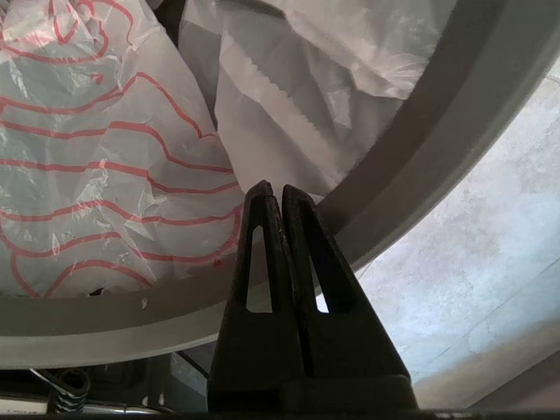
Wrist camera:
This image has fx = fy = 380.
1. Please tell me whether point column 496, row 229 or point column 480, row 335 is farther from the camera. Reply in plain English.
Probably point column 480, row 335.
2. Between point column 480, row 335 and point column 545, row 105, how far is it? No need to be exact. Reply in plain English.
49 cm or so.
3. how far is point column 503, row 359 from point column 553, row 83 in real life
No need to be exact. Reply in plain English.
Roughly 65 cm in a straight line.
4. If I'm looking through this camera, how far away is point column 553, row 83? No need to be exact. Reply in plain English.
The depth is 41 cm.
5. I'm trying to tell which is farther from the camera, point column 545, row 105 or point column 491, row 338. Reply in plain English.
Probably point column 491, row 338.
6. Compute the depth of point column 526, row 155 in camera coordinates. No need to be exact. Reply in plain English.
Depth: 47 cm.
7. Estimate the camera's range to point column 503, row 359. No need to be exact. Reply in plain English.
Approximately 83 cm.
8. Estimate the distance that separates point column 491, row 338 and point column 526, row 155. No need to be exact. Reply in plain English.
Just about 45 cm.
